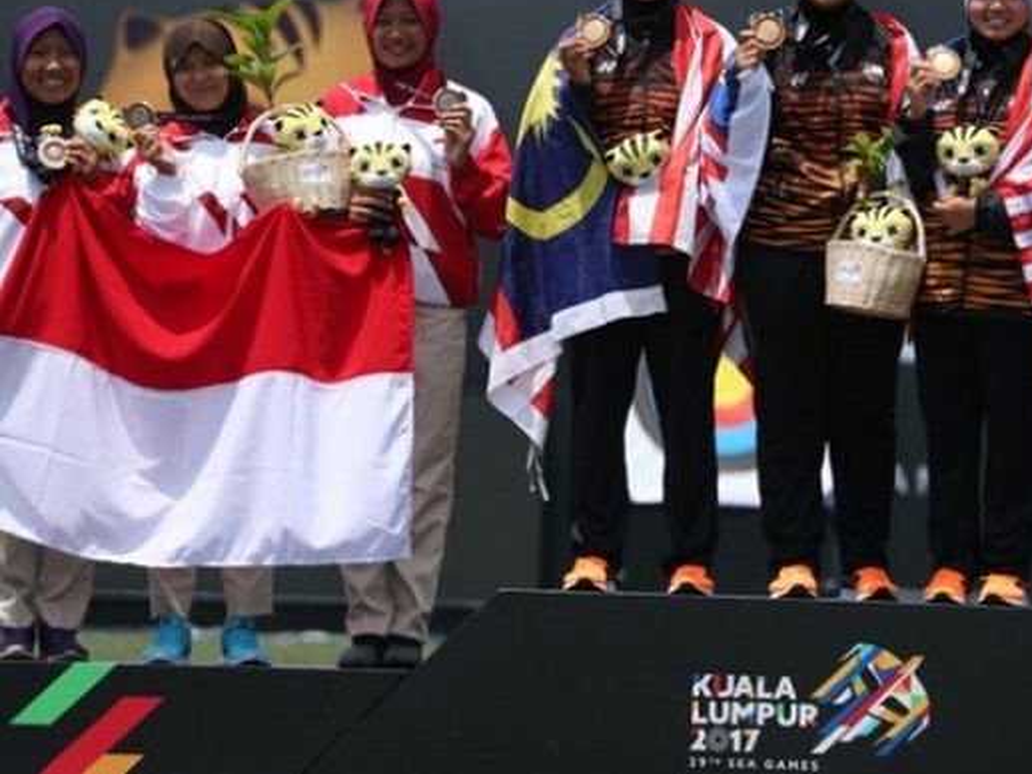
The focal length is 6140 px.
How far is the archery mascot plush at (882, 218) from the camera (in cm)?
1567.2
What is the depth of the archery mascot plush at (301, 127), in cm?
1614.1
